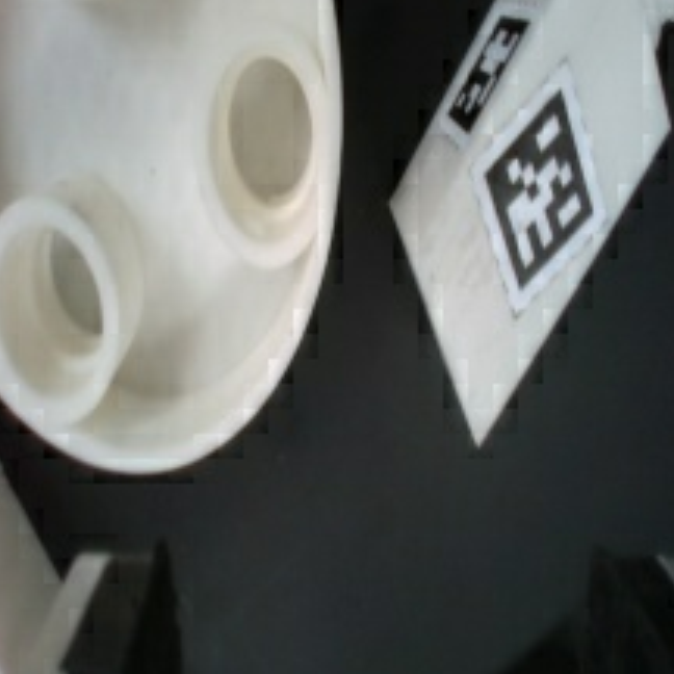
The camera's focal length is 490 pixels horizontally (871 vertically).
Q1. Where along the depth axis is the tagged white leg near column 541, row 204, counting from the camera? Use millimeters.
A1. 117 mm.

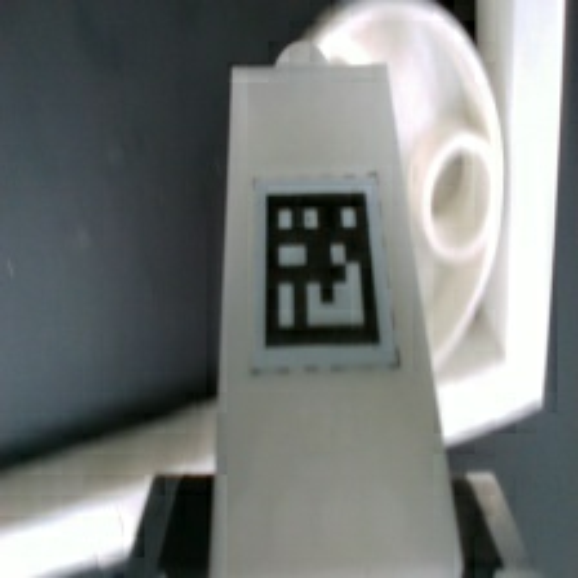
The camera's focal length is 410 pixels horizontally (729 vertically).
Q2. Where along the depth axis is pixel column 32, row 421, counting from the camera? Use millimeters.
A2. 214 mm.

